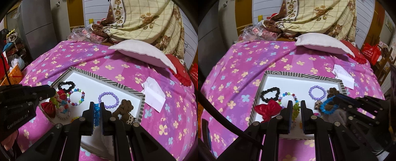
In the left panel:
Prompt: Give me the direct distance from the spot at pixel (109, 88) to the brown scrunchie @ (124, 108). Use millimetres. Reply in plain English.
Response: 111 mm

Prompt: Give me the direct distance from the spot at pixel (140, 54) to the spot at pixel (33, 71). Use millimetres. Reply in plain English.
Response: 688 mm

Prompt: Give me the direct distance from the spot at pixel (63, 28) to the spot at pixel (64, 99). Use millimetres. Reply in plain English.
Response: 1620 mm

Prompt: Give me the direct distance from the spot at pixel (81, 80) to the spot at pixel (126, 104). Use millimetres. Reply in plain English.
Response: 202 mm

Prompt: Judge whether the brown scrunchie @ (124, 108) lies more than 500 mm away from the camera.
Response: No

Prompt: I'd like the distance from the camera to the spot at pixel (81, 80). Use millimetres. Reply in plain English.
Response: Depth: 318 mm.

